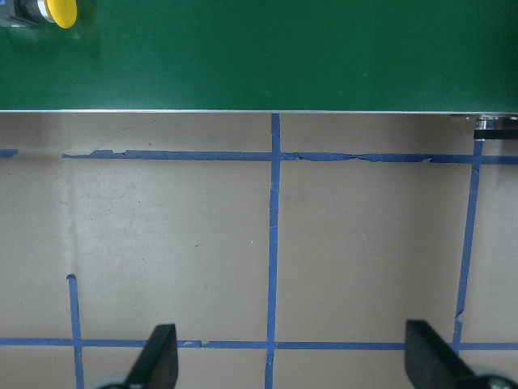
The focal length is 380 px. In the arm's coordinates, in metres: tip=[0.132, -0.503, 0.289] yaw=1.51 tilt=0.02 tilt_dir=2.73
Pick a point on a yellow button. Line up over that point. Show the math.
Yellow button: at (69, 15)
Spot straight below the gripper: (269, 219)
Offset right in the picture ≈ -0.180 m
Offset up in the picture ≈ 0.205 m
Picture right, in the arm's axes = (cos(yaw), sin(yaw)) = (cos(1.51), sin(1.51)) = (0.061, 0.998)
Picture up, in the arm's axes = (-sin(yaw), cos(yaw)) = (-0.998, 0.061)
Move = offset right × picture right + offset up × picture up = -0.180 × (0.061, 0.998) + 0.205 × (-0.998, 0.061) = (-0.216, -0.167) m
New position = tip + move = (0.132, -0.503) + (-0.216, -0.167) = (-0.084, -0.670) m
Distance to move = √((-0.216)² + (-0.167)²) = 0.273 m
Lined up before the move (within 0.02 m)? 0.273 ≥ 0.02, so no
